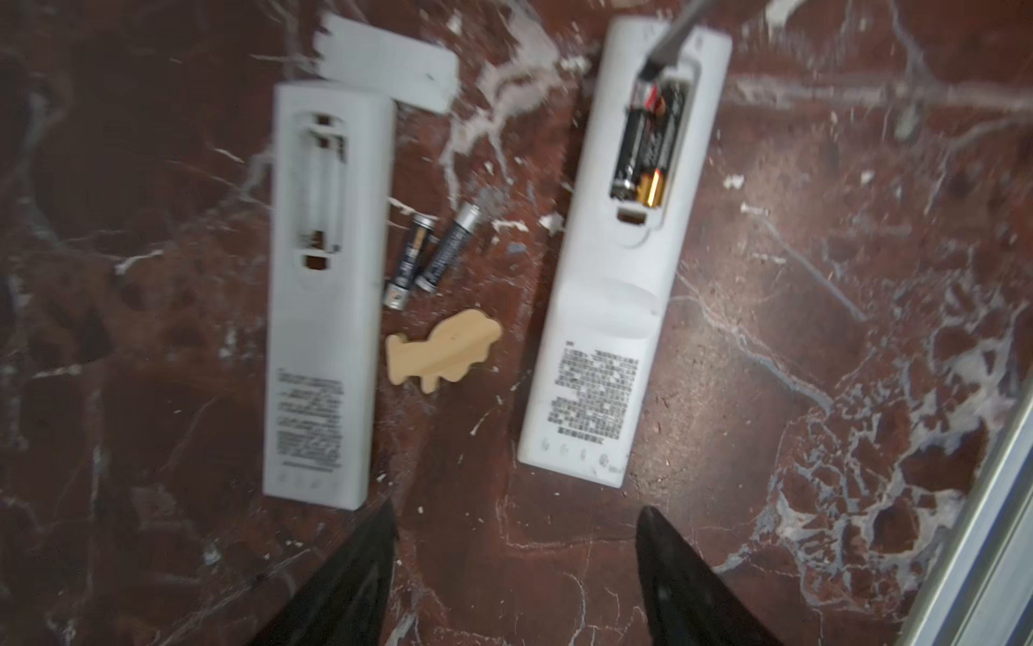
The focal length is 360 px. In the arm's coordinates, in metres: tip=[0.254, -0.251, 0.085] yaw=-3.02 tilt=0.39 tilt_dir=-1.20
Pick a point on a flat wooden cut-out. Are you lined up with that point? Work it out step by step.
Flat wooden cut-out: pixel (441, 349)
Spot straight below the gripper: (526, 429)
Gap right in the image ≈ -0.039 m
Gap up in the image ≈ 0.032 m
Image right, in the arm's axes = (cos(yaw), sin(yaw)) = (cos(-3.02), sin(-3.02)) = (-0.993, -0.121)
Image up, in the arm's axes = (-sin(yaw), cos(yaw)) = (0.121, -0.993)
Move = gap right × image right + gap up × image up = -0.039 × (-0.993, -0.121) + 0.032 × (0.121, -0.993) = (0.043, -0.027) m
Goal = tip + move = (0.254, -0.251) + (0.043, -0.027) = (0.297, -0.278) m
Distance to move = √(0.043² + (-0.027)²) = 0.051 m
Lined up (within 0.02 m)? 0.051 ≥ 0.02, so no
